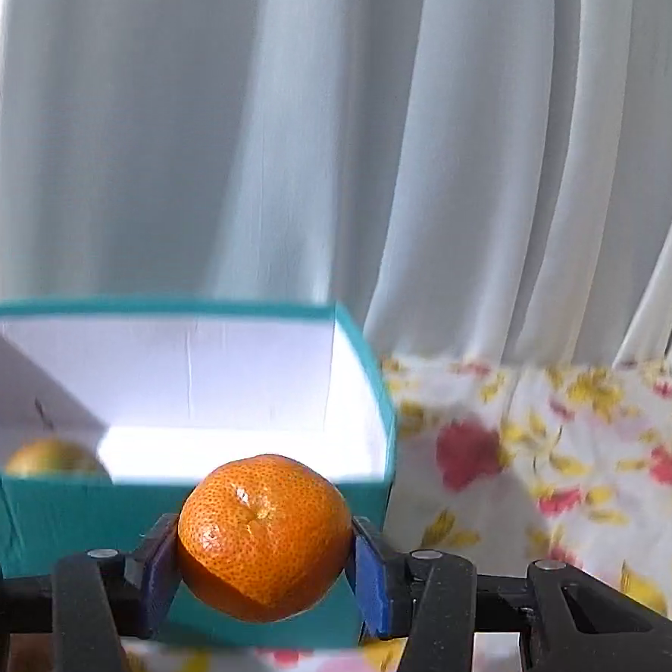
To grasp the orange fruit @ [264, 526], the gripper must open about 3.8 cm.
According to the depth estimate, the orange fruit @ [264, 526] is 11.7 cm from the camera.
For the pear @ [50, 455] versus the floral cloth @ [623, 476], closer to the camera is the pear.
